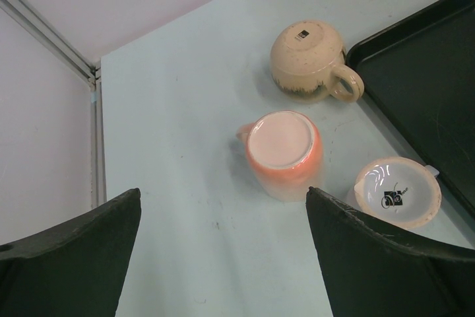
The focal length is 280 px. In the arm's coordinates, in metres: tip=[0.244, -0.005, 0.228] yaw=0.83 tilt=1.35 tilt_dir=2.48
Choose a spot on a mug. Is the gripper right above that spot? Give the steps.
Mug: at (281, 139)
Spot straight below the gripper: (287, 254)
Offset right in the image: about 0.017 m (measured parallel to the ground, though from here the point appears left of the landing spot)
Offset up in the image: about 0.105 m
Image right, in the arm's axes = (cos(yaw), sin(yaw)) = (cos(0.83), sin(0.83)) = (0.675, 0.738)
Image up, in the arm's axes = (-sin(yaw), cos(yaw)) = (-0.738, 0.675)
Move = offset right * image right + offset up * image up = 0.017 * (0.675, 0.738) + 0.105 * (-0.738, 0.675) = (-0.066, 0.083) m
Goal = tip + move = (0.244, -0.005) + (-0.066, 0.083) = (0.178, 0.078) m
Length of the move = sqrt((-0.066)^2 + 0.083^2) = 0.106 m
Lined up (within 0.02 m)? 0.106 >= 0.02, so no
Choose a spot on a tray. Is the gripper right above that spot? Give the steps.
Tray: at (429, 64)
Spot straight below the gripper: (287, 254)
Offset right in the image: about 0.215 m
Offset up in the image: about 0.235 m
Image right, in the arm's axes = (cos(yaw), sin(yaw)) = (cos(0.83), sin(0.83)) = (0.675, 0.738)
Image up, in the arm's axes = (-sin(yaw), cos(yaw)) = (-0.738, 0.675)
Move = offset right * image right + offset up * image up = 0.215 * (0.675, 0.738) + 0.235 * (-0.738, 0.675) = (-0.028, 0.317) m
Goal = tip + move = (0.244, -0.005) + (-0.028, 0.317) = (0.216, 0.312) m
Length of the move = sqrt((-0.028)^2 + 0.317^2) = 0.318 m
Lined up (within 0.02 m)? 0.318 >= 0.02, so no
